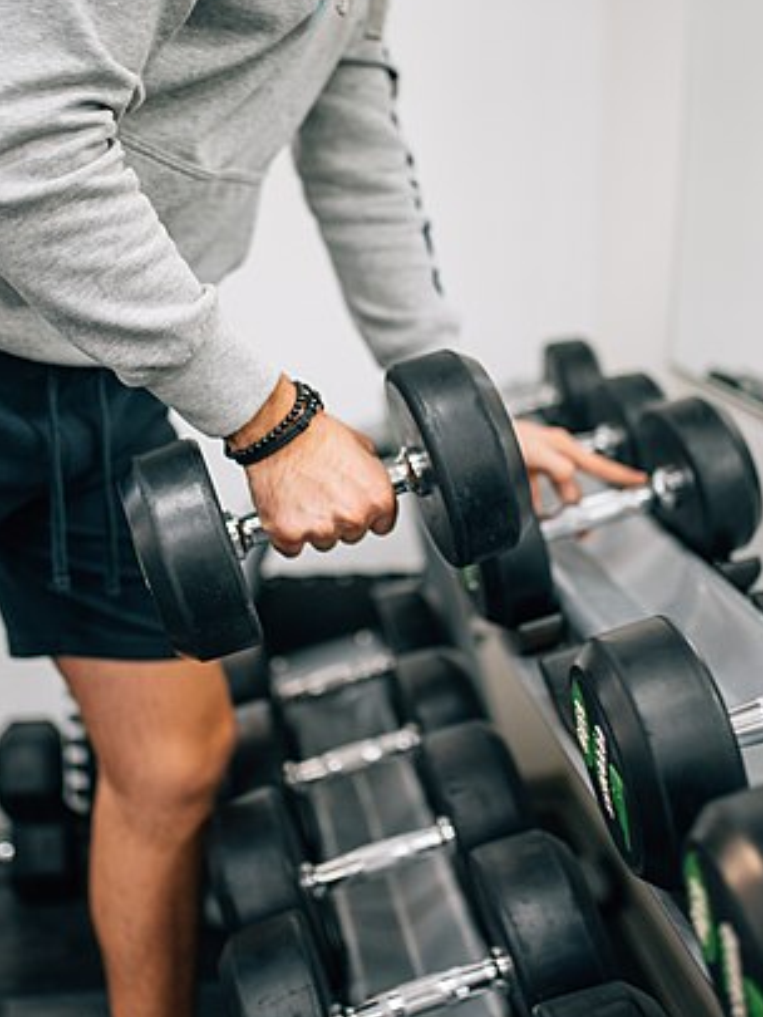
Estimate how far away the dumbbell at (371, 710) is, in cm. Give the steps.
Opposite edges: (232, 750), (480, 704)
Actual size ≈ 30.2 cm
Size in the image = √((480 - 232)² + (750 - 704)²) = 252 px
Focal length ≈ 1090 px
Distance = focal length · actual size / size in the image = 1090 · 30.2 / 252 = 130.6 cm
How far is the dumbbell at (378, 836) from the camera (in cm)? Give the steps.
Opposite edges: (214, 905), (514, 766)
Actual size ≈ 31.8 cm
Size in the image = √((514 - 214)² + (905 - 766)²) = 331 px
Distance = focal length · actual size / size in the image = 1090 · 31.8 / 331 = 104.7 cm
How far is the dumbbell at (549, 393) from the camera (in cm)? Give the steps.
Opposite edges: (503, 391), (599, 391)
Actual size ≈ 12.0 cm
Size in the image = 599 - 503 = 96 px
Distance = focal length · actual size / size in the image = 1090 · 12.0 / 96 = 136.2 cm
